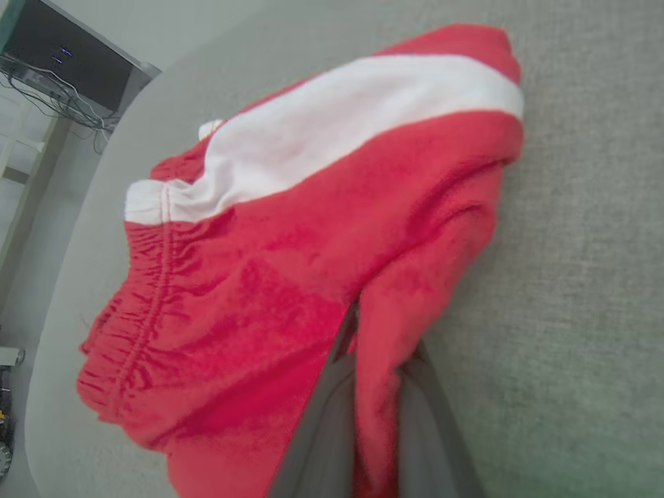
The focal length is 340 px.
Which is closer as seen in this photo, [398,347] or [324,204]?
[398,347]

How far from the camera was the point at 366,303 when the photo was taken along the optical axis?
8.5 cm

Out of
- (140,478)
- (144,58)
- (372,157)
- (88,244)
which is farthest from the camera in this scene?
(144,58)

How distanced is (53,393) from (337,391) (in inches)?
13.98

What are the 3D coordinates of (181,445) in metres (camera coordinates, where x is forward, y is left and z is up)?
(0.115, 0.051, -0.066)

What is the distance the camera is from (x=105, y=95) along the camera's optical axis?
1674 millimetres

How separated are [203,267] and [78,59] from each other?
6.453ft

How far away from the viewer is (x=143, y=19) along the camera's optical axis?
80.6 cm

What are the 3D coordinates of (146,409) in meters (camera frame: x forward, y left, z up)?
(0.117, 0.062, -0.054)

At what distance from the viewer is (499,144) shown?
7.9 centimetres

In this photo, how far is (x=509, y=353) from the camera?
8.7 centimetres

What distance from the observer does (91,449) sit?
0.238m

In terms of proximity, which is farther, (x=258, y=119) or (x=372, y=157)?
(x=258, y=119)

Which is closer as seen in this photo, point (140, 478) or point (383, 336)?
point (383, 336)

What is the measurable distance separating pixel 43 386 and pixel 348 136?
0.386 metres

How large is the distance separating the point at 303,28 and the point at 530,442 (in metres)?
0.262

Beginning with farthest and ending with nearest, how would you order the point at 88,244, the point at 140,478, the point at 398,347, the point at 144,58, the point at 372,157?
1. the point at 144,58
2. the point at 88,244
3. the point at 140,478
4. the point at 372,157
5. the point at 398,347

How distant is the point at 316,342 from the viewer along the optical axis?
0.104 metres

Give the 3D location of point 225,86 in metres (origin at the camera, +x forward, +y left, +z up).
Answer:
(0.281, 0.080, 0.125)

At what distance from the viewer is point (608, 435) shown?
6.8 cm

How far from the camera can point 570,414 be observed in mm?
73

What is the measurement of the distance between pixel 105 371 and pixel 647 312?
16.8 cm

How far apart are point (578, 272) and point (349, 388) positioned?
67mm
